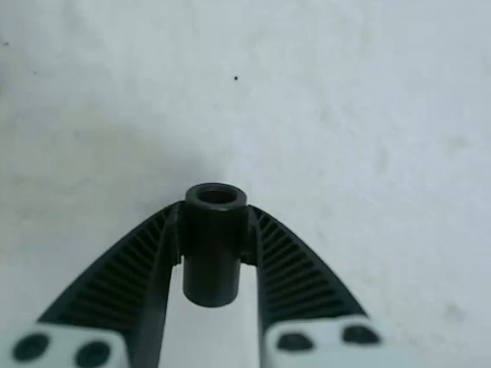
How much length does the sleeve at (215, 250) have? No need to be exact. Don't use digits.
Forty millimetres

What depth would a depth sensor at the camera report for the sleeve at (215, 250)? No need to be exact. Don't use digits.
One hundred nineteen millimetres

